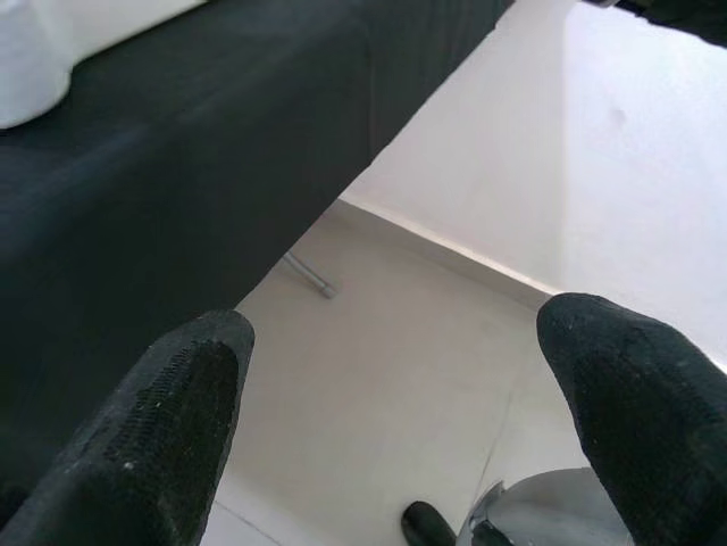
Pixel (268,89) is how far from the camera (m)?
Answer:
around 0.226m
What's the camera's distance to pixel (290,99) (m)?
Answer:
around 0.239m
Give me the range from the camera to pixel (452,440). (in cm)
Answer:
around 90.2cm
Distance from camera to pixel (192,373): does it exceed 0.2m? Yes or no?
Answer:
no
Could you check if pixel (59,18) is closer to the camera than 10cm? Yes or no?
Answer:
no
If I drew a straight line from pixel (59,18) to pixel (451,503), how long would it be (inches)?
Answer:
around 34.8in
